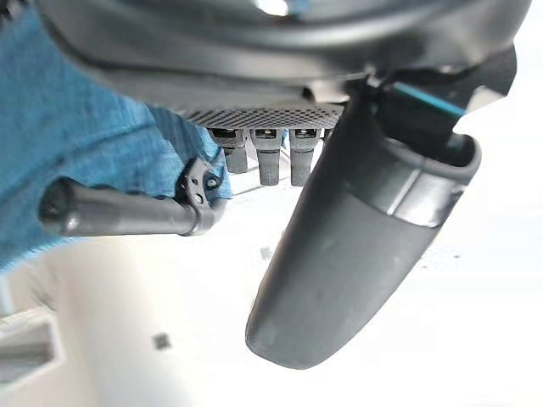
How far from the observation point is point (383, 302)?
0.074 meters

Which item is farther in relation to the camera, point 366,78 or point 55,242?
point 55,242

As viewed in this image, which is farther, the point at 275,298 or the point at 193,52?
the point at 275,298

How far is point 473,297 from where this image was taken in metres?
1.075

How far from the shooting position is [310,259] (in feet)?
0.229

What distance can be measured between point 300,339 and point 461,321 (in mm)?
1313

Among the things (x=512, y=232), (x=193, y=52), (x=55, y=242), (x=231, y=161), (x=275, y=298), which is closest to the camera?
(x=193, y=52)

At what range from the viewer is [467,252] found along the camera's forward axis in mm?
1061

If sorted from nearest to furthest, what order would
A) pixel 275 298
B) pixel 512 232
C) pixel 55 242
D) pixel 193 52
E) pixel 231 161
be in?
pixel 193 52 → pixel 275 298 → pixel 231 161 → pixel 55 242 → pixel 512 232

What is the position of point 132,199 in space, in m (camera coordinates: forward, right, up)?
(0.209, -0.123, 0.011)

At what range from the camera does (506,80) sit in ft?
0.184

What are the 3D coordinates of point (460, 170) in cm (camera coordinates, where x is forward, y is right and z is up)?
(5.6, 3.8, 0.9)

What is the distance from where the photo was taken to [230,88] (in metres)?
0.064

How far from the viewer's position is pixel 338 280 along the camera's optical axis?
2.67 inches

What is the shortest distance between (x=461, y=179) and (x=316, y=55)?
4.1cm

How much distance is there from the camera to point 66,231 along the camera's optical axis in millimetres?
162

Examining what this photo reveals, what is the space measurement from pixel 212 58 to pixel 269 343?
0.083 m

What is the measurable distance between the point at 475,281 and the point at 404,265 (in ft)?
4.229

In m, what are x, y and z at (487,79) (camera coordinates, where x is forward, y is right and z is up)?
(0.053, 0.042, 0.027)

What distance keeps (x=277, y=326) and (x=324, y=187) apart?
0.047m

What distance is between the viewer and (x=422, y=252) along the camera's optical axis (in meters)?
0.067

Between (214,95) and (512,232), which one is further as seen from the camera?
(512,232)

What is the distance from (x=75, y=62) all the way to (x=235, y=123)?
46 millimetres
